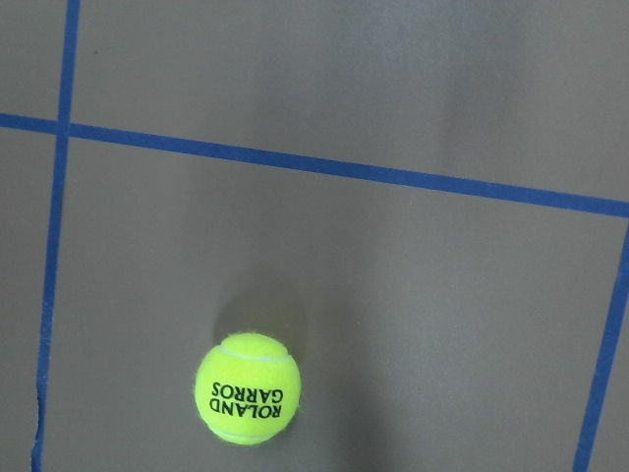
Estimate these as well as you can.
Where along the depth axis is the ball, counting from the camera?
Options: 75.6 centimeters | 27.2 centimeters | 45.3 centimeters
27.2 centimeters
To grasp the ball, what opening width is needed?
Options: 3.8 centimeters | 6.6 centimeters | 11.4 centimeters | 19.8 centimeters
6.6 centimeters
